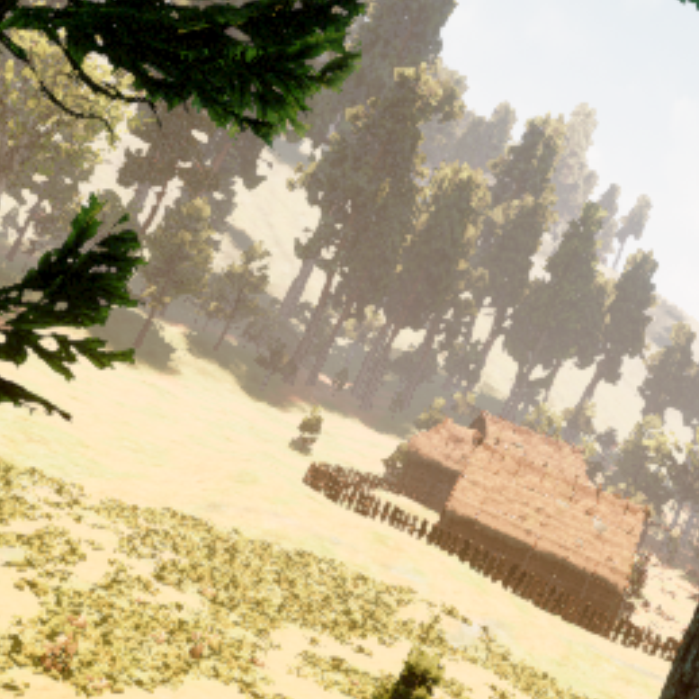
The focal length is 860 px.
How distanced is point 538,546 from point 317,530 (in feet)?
64.4

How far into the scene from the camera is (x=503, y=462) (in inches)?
2351

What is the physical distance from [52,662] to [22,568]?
6.18 metres

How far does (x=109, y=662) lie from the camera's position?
73.9ft

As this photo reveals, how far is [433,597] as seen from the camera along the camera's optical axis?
38.4 m

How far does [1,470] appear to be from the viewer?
36077 millimetres

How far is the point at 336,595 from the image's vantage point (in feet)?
118

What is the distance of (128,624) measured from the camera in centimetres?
2531

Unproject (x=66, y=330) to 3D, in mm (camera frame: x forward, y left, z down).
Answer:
(75059, 22179, -2151)

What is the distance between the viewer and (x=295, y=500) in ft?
145

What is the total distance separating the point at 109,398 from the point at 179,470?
1647cm

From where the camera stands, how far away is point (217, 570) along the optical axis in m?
33.2

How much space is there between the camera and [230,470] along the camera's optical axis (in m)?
46.7

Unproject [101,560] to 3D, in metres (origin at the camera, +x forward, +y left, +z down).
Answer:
(29.36, 7.33, 6.29)

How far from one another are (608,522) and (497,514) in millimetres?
7579

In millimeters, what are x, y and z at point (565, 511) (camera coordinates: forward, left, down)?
(57160, -14747, 10437)

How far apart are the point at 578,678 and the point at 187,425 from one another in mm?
33409
